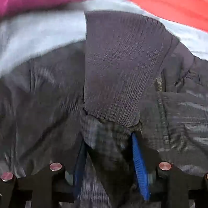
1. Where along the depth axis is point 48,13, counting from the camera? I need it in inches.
10.8 in
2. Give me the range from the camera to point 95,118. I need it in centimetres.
10.8 cm
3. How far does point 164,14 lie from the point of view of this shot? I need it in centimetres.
42.4 cm
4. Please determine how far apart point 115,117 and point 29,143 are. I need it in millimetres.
123 mm
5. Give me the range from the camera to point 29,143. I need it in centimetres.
17.5 cm
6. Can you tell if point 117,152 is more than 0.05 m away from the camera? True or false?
true
